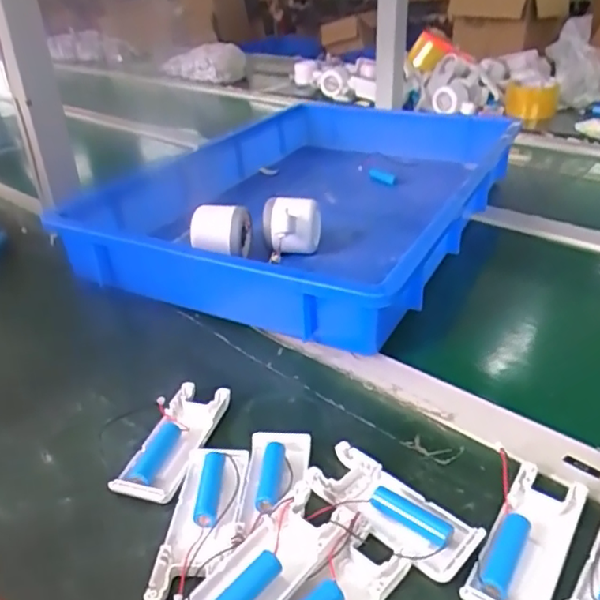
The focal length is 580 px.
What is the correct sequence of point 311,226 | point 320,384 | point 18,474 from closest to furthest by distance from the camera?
1. point 18,474
2. point 320,384
3. point 311,226

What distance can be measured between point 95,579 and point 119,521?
0.044 metres

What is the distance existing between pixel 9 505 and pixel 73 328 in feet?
0.746

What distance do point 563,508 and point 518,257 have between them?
0.507 metres

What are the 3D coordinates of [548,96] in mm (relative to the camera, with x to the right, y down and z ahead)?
(460, -376, 1073)

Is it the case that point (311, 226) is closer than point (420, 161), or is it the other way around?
point (311, 226)

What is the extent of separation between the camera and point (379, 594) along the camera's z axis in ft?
0.989

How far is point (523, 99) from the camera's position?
108.1 centimetres

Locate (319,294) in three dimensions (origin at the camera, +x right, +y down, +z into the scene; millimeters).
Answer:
(15, -5, 442)

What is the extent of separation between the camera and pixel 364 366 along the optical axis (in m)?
0.466

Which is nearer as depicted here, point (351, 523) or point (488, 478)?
point (351, 523)

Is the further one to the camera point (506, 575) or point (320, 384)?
point (320, 384)

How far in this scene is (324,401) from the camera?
44.0 cm

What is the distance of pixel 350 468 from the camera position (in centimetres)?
37.1

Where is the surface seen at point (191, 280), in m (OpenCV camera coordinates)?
(-0.103, -0.018, 0.549)

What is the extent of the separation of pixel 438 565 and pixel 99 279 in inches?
16.54

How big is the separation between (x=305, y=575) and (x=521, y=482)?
14.5 cm

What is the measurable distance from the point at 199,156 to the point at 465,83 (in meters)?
0.613

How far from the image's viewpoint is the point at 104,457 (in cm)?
40.0

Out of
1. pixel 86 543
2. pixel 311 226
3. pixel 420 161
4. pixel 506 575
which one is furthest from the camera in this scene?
pixel 420 161

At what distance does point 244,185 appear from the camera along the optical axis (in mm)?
813

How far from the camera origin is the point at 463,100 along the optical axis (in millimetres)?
1089

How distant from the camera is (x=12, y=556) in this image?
32.5 centimetres
